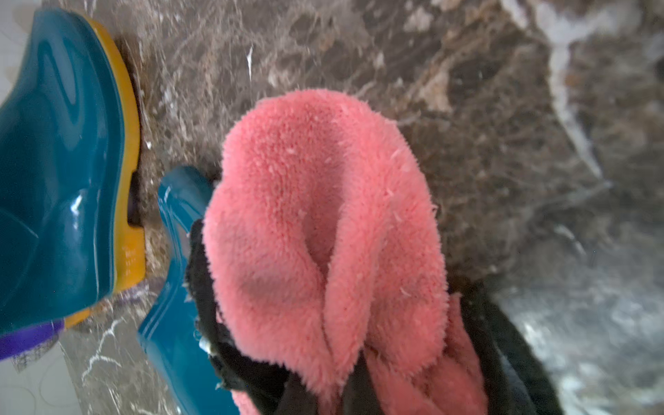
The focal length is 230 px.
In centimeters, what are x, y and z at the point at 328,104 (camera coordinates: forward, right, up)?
(8.1, -0.1, 3.3)

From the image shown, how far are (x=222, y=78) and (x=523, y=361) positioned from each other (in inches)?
8.49

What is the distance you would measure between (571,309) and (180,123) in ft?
0.823

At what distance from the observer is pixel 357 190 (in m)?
0.081

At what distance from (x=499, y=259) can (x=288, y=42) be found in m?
0.144

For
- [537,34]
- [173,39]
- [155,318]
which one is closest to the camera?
[537,34]

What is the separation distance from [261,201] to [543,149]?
0.103 metres

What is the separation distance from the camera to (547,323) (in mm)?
91

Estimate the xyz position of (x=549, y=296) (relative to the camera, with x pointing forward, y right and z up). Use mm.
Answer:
(90, 85, -33)

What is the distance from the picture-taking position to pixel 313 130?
82 millimetres

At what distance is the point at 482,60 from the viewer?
8.9 centimetres

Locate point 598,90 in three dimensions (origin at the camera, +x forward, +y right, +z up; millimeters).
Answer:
(76, 88, 36)

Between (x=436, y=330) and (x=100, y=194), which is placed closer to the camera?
(x=436, y=330)

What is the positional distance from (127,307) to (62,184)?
169mm

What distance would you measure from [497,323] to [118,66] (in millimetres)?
310

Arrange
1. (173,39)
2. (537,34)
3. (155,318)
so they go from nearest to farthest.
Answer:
(537,34), (173,39), (155,318)

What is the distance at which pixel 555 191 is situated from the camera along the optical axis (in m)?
0.085

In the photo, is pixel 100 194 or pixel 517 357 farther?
pixel 100 194

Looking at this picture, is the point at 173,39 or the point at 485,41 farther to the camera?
the point at 173,39

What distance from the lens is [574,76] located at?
7.8 cm

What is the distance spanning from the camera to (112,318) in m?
0.314

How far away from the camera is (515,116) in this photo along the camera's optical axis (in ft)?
0.286

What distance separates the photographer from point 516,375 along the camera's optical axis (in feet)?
0.322
